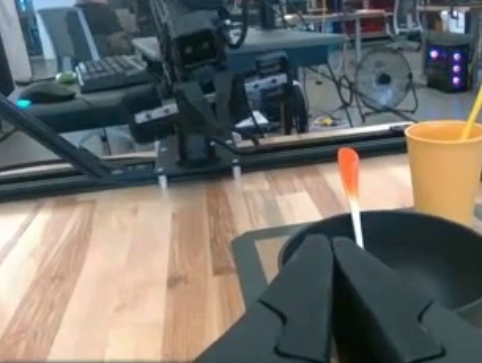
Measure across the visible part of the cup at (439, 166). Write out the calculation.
True span ~ 6.8 cm
Edge pixels: (410, 161), (480, 175)
Span in the image = sqrt((480 - 410)**2 + (175 - 161)**2) = 71 px
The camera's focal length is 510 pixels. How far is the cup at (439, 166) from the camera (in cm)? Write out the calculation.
Depth = focal length * true span / span in the image = 510 * 6.8 / 71 = 48.8 cm
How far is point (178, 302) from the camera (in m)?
0.449
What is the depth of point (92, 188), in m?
0.732
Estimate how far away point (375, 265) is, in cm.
8.9
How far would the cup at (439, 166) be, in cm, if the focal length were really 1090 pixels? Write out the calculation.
Depth = focal length * true span / span in the image = 1090 * 6.8 / 71 = 104.4 cm
